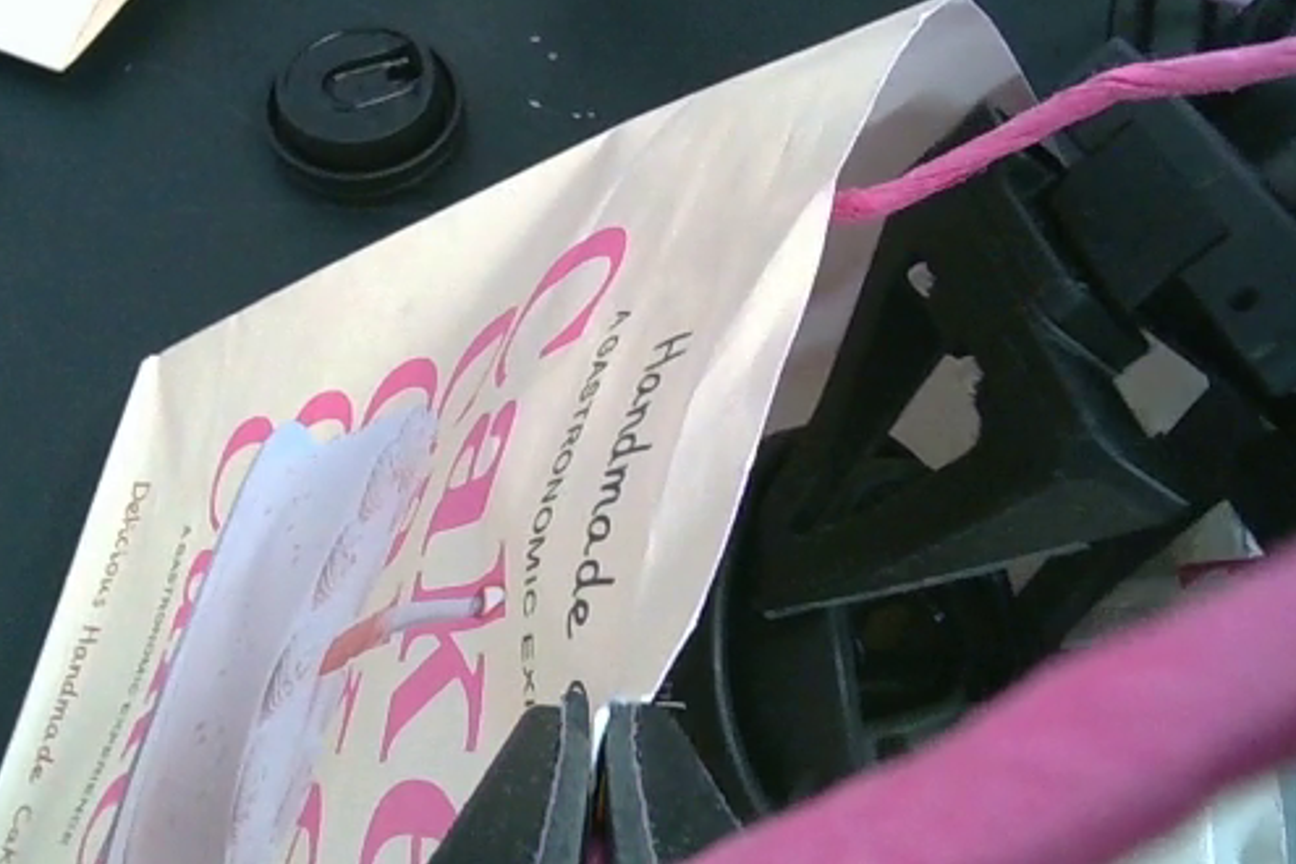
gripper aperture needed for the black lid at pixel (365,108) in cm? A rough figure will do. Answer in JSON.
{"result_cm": 8}
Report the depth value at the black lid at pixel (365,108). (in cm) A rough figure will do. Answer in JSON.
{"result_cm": 44}
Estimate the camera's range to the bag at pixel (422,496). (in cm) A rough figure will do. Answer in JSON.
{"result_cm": 19}
